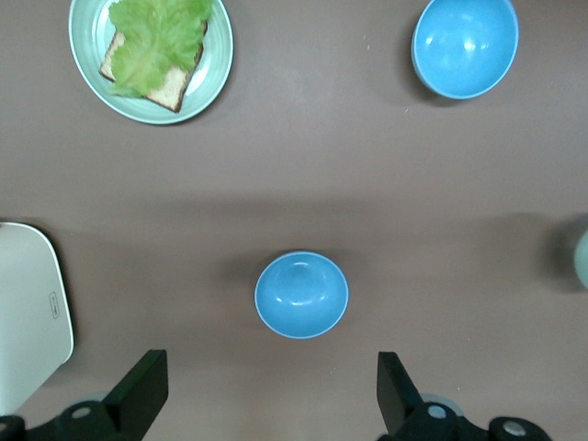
Locate a white board and estimate the distance from the camera (mm).
Answer: [33, 318], 460 mm
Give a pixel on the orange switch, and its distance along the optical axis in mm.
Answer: I can't spot any orange switch.
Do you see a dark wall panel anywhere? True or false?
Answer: false
Range to point [229, 426] in mm? No need to be exact.
Answer: 625 mm
